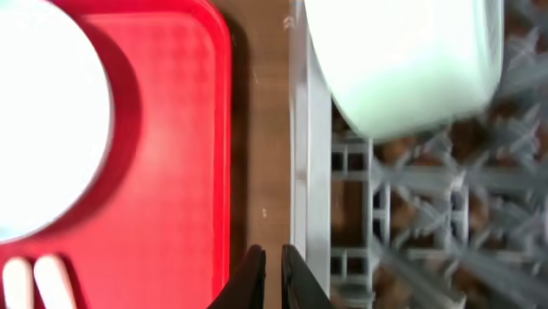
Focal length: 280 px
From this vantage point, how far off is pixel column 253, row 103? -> Estimated at 0.214 m.
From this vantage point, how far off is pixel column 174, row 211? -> Estimated at 0.213 m.
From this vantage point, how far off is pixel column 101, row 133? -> Estimated at 0.210 m.
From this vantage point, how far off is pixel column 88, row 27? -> Estimated at 0.221 m.
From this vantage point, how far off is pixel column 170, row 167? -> Estimated at 0.214 m.
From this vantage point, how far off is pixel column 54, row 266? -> Estimated at 0.209 m.
